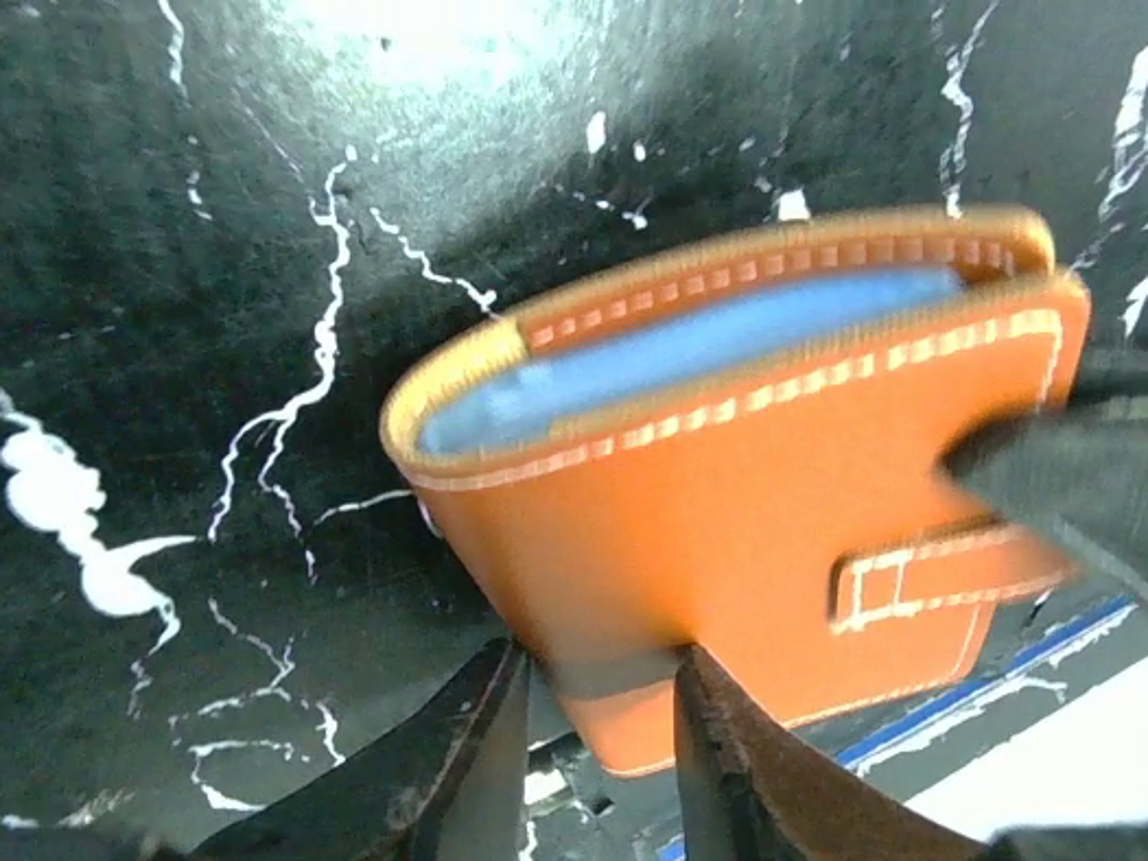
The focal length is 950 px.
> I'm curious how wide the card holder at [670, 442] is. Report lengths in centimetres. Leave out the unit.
7.3
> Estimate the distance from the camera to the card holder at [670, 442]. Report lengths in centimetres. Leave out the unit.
10.0
